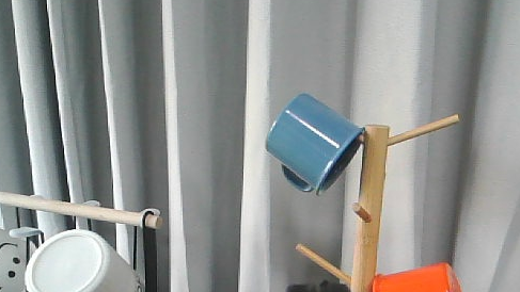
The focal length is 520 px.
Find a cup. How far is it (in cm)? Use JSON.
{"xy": [313, 141], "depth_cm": 46.2}
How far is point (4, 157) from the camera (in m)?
0.76
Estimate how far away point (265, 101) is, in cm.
61.9
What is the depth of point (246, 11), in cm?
63.2
